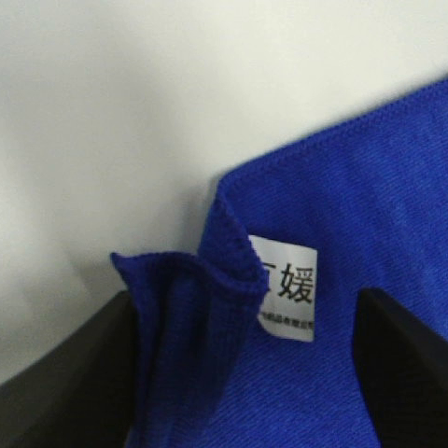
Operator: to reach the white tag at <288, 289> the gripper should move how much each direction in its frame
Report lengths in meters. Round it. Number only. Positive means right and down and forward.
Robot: [0.01, 0.00, 0.01]
